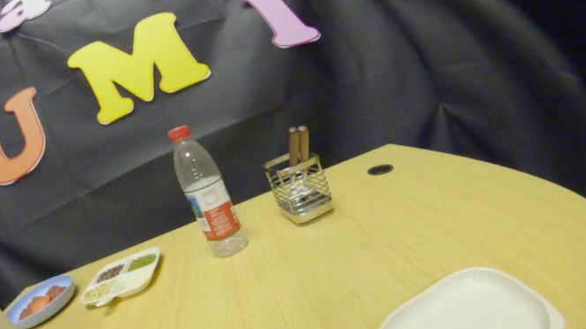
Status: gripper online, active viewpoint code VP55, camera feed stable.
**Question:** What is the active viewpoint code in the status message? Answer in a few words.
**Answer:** VP55

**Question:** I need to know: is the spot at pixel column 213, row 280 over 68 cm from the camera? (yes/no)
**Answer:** No

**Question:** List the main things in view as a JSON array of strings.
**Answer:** ["table", "plastic bottle", "wire basket with brown-handled items", "divided dish with food", "bowl with orange-red food", "white tray", "dark backdrop", "colourful letters"]

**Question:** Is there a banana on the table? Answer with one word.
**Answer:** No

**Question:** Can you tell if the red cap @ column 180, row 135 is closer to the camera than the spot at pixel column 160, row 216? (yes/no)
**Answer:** Yes

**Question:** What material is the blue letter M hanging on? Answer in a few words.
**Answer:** The M is yellow, on dark fabric.

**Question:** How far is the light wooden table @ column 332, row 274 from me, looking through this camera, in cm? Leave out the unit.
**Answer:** 30.0

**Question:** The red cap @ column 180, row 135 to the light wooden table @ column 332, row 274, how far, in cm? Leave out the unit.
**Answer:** 29.5

